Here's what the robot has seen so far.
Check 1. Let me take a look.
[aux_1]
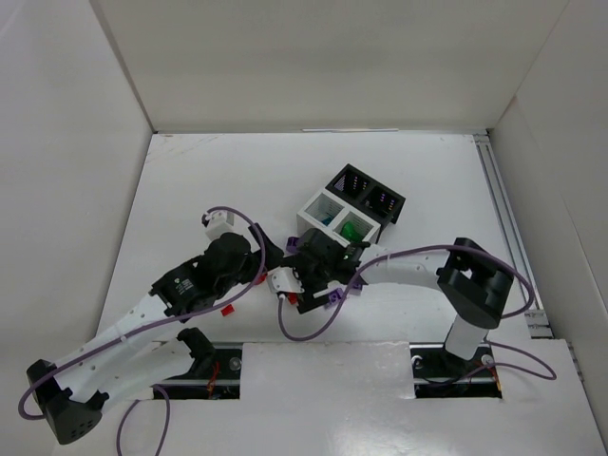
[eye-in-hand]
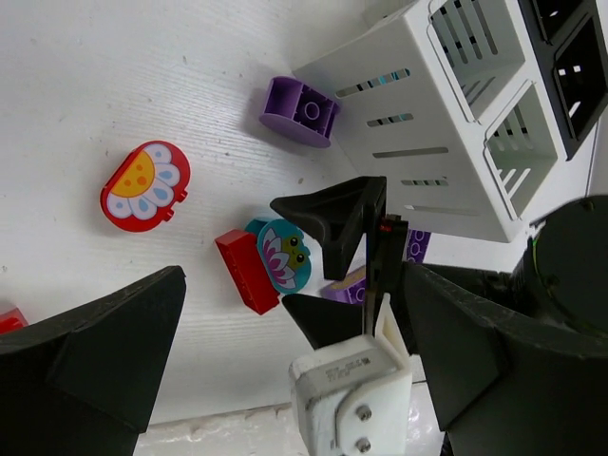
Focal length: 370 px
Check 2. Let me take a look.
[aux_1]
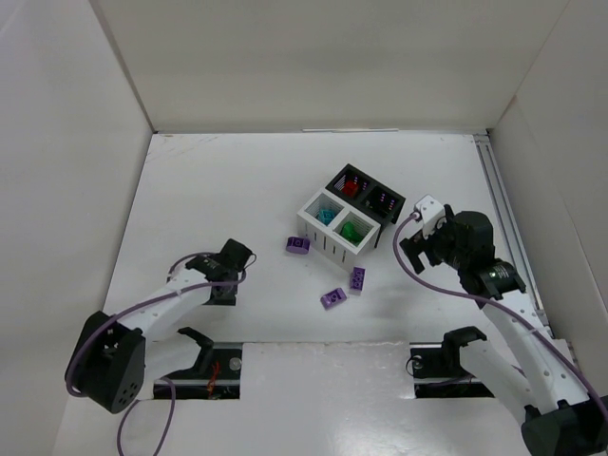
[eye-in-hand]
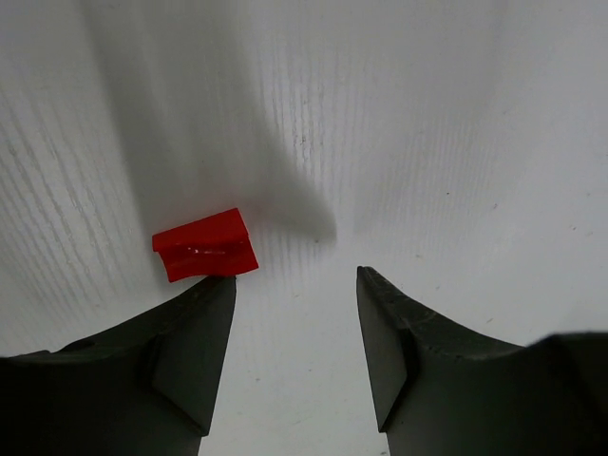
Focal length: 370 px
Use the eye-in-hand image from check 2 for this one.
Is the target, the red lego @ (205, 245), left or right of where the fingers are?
Left.
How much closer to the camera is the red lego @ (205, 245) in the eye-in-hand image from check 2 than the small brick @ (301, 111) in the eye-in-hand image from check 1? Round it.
0.15 meters.
